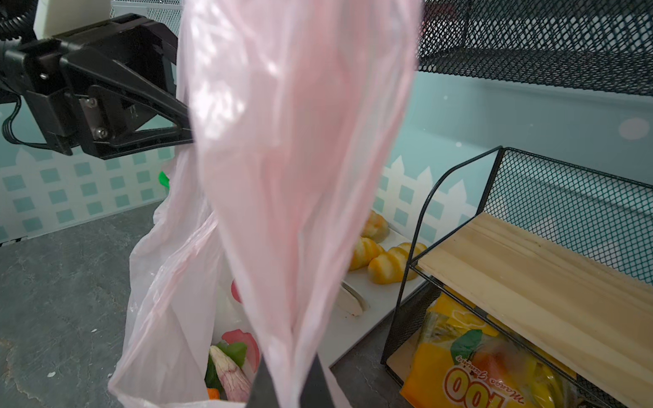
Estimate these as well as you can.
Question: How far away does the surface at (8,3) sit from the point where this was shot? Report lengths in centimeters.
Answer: 14.0 cm

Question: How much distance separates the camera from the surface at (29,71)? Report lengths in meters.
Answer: 0.131 m

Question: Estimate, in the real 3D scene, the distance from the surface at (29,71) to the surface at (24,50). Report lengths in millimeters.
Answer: 11 mm

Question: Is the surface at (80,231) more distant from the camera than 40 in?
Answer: nope

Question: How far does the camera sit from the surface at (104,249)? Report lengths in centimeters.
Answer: 50.6 cm

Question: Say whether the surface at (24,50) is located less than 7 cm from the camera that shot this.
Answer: nope

